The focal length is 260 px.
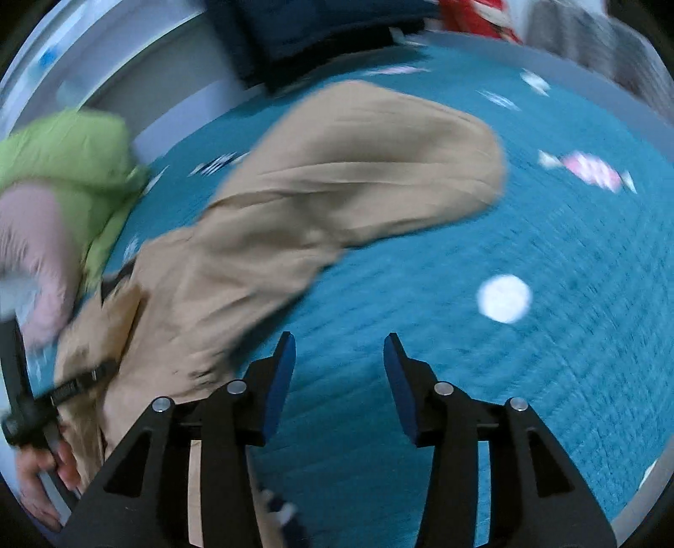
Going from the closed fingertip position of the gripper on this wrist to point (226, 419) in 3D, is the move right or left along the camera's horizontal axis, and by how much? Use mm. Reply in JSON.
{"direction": "left", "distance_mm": 32}

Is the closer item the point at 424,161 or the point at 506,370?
the point at 506,370

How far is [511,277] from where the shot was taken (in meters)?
0.17

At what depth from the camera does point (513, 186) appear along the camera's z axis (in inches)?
8.69

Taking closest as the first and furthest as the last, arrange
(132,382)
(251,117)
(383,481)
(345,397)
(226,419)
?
(226,419) < (383,481) < (345,397) < (132,382) < (251,117)

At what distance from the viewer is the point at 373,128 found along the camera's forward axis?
0.550 ft

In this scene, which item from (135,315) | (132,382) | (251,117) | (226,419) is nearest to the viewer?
(226,419)

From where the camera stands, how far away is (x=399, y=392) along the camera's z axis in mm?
89

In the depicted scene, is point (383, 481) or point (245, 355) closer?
point (383, 481)

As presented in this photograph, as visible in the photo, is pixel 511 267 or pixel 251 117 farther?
pixel 251 117

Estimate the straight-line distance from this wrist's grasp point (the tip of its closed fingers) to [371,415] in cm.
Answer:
6.2

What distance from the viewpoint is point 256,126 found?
1.683 feet

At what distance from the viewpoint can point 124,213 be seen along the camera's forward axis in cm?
49.3

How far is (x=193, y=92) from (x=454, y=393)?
3.285ft

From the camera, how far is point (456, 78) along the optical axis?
1.376 ft

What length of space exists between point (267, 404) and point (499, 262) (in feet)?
0.65

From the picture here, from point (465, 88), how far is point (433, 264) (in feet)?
1.51

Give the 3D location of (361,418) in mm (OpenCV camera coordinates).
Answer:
(17, 93, 149)

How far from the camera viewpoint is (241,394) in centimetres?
7.3

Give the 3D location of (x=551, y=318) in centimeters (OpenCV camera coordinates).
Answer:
(16.2, 3.3, 14.2)

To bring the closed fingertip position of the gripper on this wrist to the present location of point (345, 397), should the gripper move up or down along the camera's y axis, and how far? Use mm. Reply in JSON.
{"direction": "down", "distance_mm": 45}

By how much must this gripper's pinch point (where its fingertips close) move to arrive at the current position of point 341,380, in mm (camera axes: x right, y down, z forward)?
(3, 36, 39)

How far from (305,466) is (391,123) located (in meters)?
0.25

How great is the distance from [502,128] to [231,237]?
39.5cm

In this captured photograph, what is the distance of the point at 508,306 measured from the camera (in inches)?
6.29

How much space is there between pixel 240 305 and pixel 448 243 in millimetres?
173

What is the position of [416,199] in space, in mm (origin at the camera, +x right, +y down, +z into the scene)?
(67, -62, 200)
